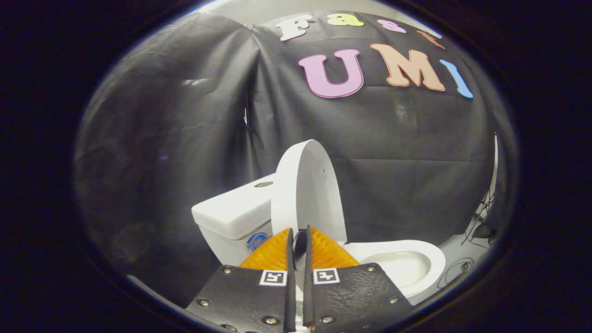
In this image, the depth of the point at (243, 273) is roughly 63 millimetres.
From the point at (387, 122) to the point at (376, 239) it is 700 millimetres.
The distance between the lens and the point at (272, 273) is 67 millimetres.
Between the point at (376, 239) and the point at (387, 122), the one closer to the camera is the point at (387, 122).
